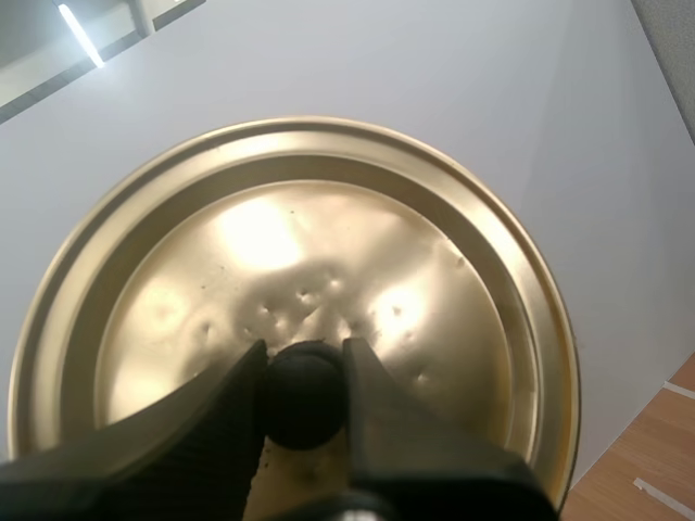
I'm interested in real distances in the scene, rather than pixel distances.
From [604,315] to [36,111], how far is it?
2.368 feet

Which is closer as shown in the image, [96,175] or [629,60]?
[96,175]

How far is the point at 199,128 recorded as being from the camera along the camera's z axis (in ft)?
1.326

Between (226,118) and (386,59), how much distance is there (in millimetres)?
193

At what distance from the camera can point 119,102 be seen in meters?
0.382

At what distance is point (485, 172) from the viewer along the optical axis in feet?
1.735

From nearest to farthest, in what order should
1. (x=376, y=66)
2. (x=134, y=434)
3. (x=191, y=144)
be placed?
(x=134, y=434) < (x=191, y=144) < (x=376, y=66)

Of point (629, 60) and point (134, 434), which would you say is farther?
point (629, 60)

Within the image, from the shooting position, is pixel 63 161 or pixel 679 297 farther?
pixel 679 297

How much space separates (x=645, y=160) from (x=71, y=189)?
2.401ft

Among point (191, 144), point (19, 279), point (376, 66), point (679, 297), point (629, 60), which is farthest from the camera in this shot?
point (679, 297)

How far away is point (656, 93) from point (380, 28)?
44.2cm

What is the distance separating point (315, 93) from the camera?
44.6 centimetres

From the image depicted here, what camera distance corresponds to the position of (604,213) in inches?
23.67

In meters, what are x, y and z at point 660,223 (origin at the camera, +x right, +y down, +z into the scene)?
(0.467, -0.056, 0.639)

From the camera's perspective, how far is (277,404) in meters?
0.115

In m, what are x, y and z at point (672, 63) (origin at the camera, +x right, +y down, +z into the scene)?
(0.465, -0.287, 0.613)

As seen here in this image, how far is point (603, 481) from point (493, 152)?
0.496 meters

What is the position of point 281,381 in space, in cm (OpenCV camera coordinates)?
(-2.0, 3.4, 11.6)

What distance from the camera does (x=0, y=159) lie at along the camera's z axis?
353mm

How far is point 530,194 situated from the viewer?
55.5 centimetres

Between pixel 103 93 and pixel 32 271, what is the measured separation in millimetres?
170

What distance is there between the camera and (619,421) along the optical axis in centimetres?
64.2
